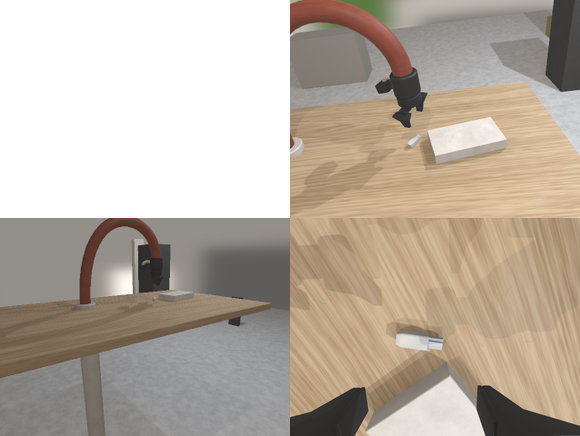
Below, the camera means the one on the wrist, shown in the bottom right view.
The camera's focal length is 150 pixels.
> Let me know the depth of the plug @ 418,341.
Around 6 inches
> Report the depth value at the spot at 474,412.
Around 6 inches
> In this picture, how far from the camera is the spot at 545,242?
Around 6 inches
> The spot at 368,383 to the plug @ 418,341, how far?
Around 3 inches
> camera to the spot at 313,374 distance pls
Around 7 inches
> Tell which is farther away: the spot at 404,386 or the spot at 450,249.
The spot at 404,386
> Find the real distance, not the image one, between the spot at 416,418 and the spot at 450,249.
Around 7 inches
